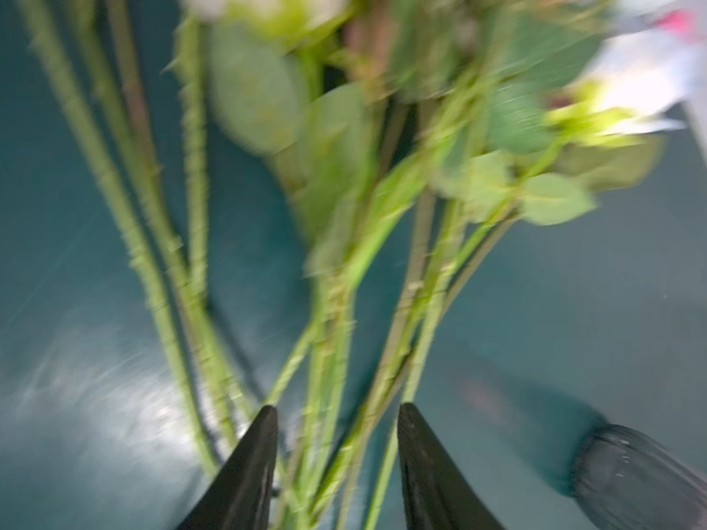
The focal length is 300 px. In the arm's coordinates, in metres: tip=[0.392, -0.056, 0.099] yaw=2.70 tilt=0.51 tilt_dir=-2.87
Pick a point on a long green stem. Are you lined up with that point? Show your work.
Long green stem: pixel (99, 155)
Going straight down, the gripper lands at: (280, 328)
Offset right in the picture ≈ -0.078 m
Offset up in the picture ≈ 0.087 m
Picture right, in the arm's axes = (cos(yaw), sin(yaw)) = (cos(2.70), sin(2.70)) = (-0.904, 0.427)
Picture up, in the arm's axes = (-sin(yaw), cos(yaw)) = (-0.427, -0.904)
Move = offset right × picture right + offset up × picture up = -0.078 × (-0.904, 0.427) + 0.087 × (-0.427, -0.904) = (0.033, -0.112) m
Goal = tip + move = (0.392, -0.056) + (0.033, -0.112) = (0.425, -0.168) m
Distance to move = √(0.033² + (-0.112)²) = 0.117 m
Lined up (within 0.02 m)? 0.117 ≥ 0.02, so no
